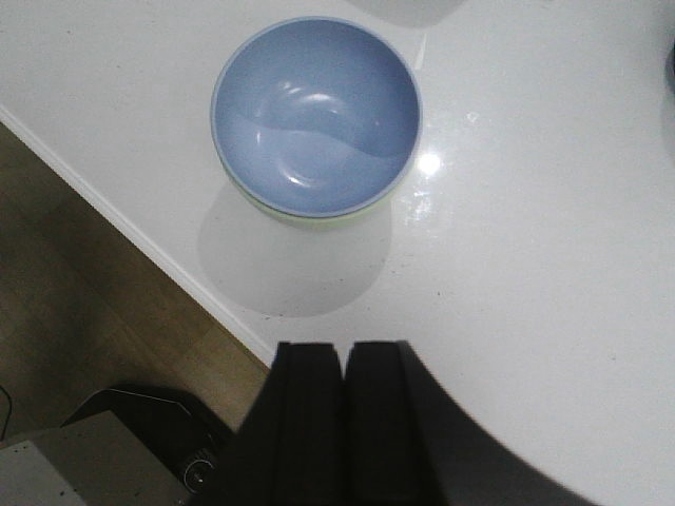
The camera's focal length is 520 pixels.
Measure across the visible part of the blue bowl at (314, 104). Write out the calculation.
Actual size ~ 13.4 cm
Edge pixels: (211, 117), (419, 117)
Apparent size = 419 - 211 = 208 px
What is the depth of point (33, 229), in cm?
123.6
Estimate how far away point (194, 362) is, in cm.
111.2
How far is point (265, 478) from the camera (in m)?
0.075
